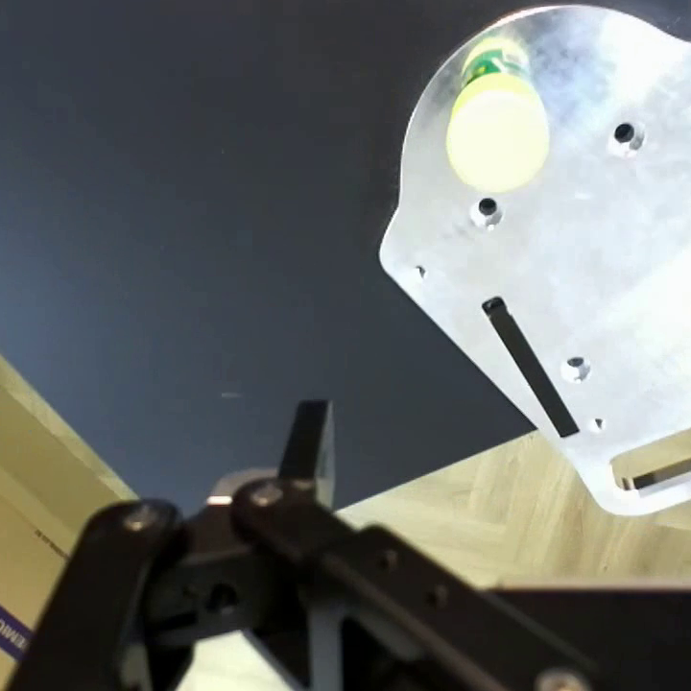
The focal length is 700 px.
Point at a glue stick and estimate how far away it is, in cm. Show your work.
Position in the image: (499, 139)
Edges: (449, 115), (546, 115)
Size in pixels = 546 - 449 = 97 px
Real size ~ 2.8 cm
Distance = focal length * real size / size in pixels = 700 * 2.8 / 97 = 20.2 cm
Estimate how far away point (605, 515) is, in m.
1.488
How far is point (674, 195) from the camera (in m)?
0.327
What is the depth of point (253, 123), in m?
0.352
